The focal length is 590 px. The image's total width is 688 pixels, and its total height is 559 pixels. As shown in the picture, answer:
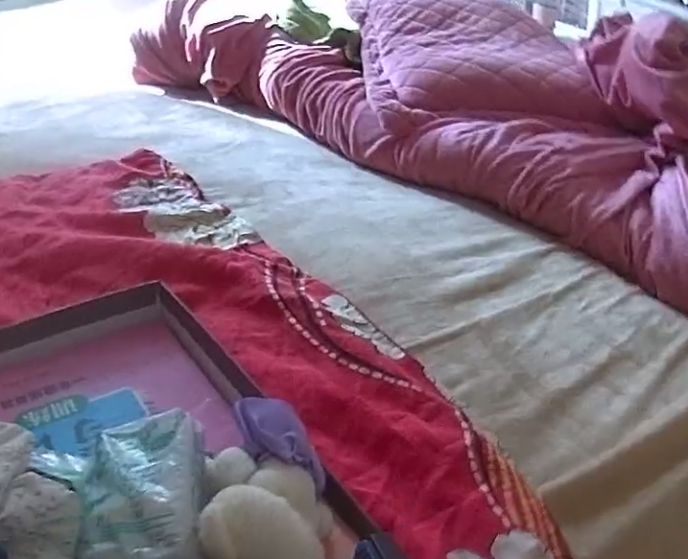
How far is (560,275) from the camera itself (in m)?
0.571

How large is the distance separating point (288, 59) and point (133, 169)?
1.227 ft

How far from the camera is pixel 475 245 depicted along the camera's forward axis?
605 mm

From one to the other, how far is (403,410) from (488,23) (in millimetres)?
830

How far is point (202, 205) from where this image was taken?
0.639 meters

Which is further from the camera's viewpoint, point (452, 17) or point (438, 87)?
point (452, 17)

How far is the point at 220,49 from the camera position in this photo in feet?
3.279

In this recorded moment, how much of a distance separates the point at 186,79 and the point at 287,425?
3.298ft

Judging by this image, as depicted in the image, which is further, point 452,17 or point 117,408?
point 452,17

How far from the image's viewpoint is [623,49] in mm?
702

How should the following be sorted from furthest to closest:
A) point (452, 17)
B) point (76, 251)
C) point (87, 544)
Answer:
point (452, 17)
point (76, 251)
point (87, 544)

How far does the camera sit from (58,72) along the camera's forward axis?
1417 millimetres

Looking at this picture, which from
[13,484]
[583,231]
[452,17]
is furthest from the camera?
[452,17]

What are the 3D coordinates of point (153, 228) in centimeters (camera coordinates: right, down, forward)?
(-19.0, -5.4, 57.8)

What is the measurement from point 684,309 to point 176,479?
536mm

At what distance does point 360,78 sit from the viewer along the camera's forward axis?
91.8 cm

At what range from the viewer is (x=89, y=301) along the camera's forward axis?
0.406 meters

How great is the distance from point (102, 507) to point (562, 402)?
0.324 metres

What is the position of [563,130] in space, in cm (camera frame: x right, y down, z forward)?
(30.0, -20.3, 74.2)

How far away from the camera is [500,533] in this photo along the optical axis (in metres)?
0.294

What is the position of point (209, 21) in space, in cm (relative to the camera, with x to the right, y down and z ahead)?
(-22.1, -49.3, 102.7)

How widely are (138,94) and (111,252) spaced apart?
74.5 centimetres

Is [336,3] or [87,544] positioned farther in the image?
[336,3]
